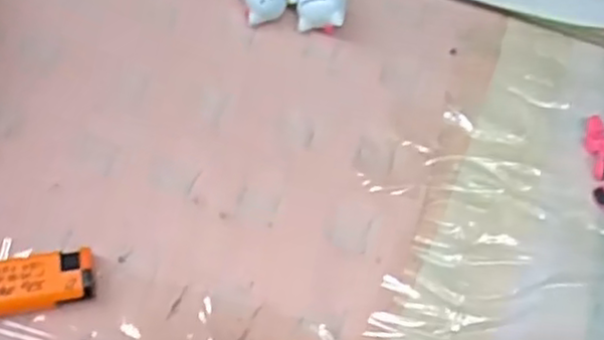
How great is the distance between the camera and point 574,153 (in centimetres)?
36.6

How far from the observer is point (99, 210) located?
0.34m

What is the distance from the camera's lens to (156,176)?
34.6cm

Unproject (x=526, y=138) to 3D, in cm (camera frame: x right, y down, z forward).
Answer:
(11.4, -1.6, 36.9)

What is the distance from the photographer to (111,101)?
36.3 centimetres

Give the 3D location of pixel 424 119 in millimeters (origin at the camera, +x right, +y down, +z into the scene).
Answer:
(62, -26, 368)

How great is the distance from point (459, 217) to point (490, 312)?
47 millimetres

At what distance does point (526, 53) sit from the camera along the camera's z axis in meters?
0.39

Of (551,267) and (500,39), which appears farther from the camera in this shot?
(500,39)

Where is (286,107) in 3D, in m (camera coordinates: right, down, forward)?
(-0.008, -0.032, 0.369)

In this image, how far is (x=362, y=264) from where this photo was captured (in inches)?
13.19

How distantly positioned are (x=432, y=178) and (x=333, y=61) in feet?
0.27

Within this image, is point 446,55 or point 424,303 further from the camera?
point 446,55

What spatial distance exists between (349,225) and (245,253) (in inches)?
2.00

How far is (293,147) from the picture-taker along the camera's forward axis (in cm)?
35.9

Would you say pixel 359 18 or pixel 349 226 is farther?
pixel 359 18

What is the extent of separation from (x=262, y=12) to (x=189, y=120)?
0.227 feet

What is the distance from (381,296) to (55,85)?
19.5cm

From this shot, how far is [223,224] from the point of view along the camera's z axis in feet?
1.12

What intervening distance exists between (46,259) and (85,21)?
13.8cm

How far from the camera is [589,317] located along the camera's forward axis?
1.085 feet
